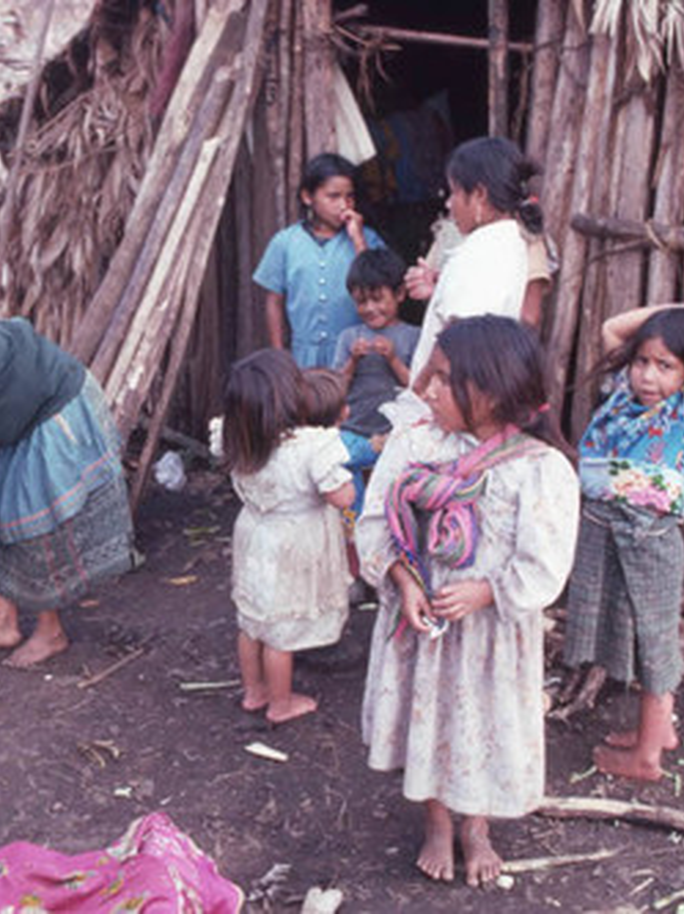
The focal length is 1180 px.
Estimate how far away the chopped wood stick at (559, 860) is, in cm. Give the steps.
Edges: (501, 868), (617, 855)
Real span ≈ 33.7 cm
Span in the image = √((617 - 501)² + (868 - 855)²) = 117 px
Depth = focal length · real span / span in the image = 1180 · 33.7 / 117 = 339.9 cm
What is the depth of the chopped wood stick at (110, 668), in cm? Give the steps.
Edges: (79, 688), (143, 649)
Real span ≈ 30.9 cm
Span in the image = √((143 - 79)² + (688 - 649)²) = 75 px
Depth = focal length · real span / span in the image = 1180 · 30.9 / 75 = 486.2 cm
